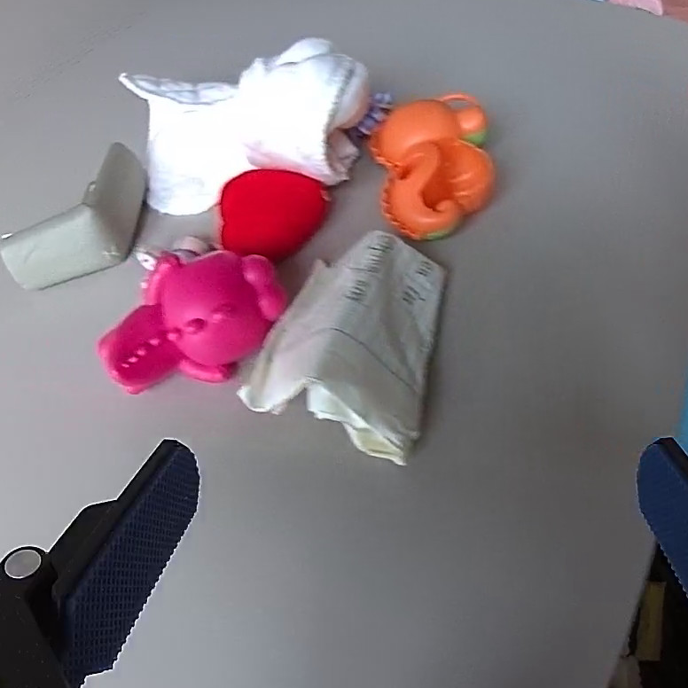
Which way does the pink elephant toy travel if it's shoved inward, toward the photo's middle, right or left? right
Is less or more of the pink elephant toy found on the photo's right half than on its left half? less
